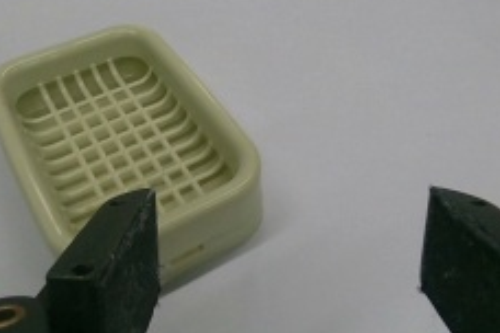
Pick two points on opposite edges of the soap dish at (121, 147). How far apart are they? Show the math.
Real size ~ 8.4 cm
Edge pixels: (31, 207), (220, 105)
Size in pixels = sqrt((220 - 31)**2 + (207 - 105)**2) = 215 px
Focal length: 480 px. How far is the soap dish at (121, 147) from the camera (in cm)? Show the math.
Depth = focal length * real size / size in pixels = 480 * 8.4 / 215 = 18.8 cm
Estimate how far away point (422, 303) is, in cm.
18.1
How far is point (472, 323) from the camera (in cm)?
8.5
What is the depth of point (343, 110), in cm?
24.5
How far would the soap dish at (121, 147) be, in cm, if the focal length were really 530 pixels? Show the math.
Depth = focal length * real size / size in pixels = 530 * 8.4 / 215 = 20.7 cm
